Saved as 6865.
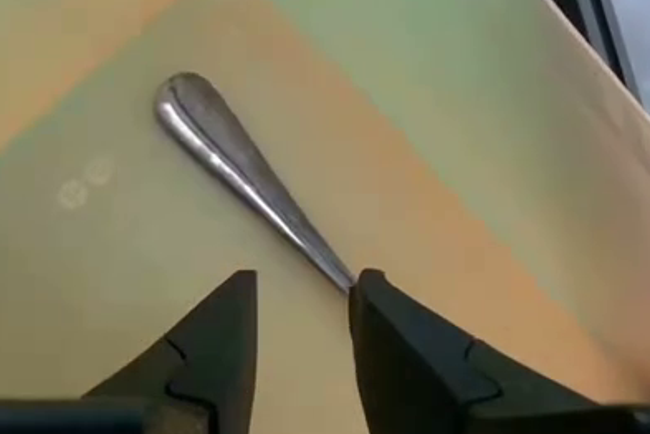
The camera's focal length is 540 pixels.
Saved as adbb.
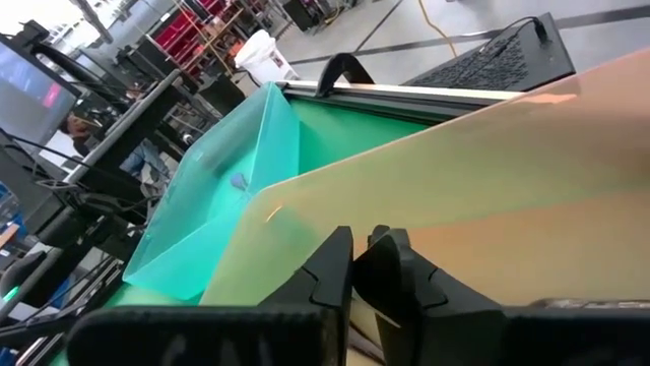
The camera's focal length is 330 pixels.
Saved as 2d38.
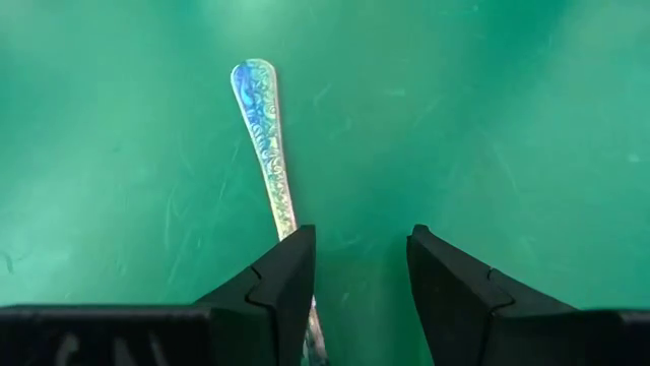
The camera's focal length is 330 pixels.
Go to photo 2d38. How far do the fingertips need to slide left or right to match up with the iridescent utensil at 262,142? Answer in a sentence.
It comes to 3.4 centimeters to the left.

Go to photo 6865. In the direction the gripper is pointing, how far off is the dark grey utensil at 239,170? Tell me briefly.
Looks like 7.3 centimeters.

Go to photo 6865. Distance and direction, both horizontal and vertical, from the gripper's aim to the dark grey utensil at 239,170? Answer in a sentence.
Move 1.4 centimeters to the left and 0.4 centimeters up.

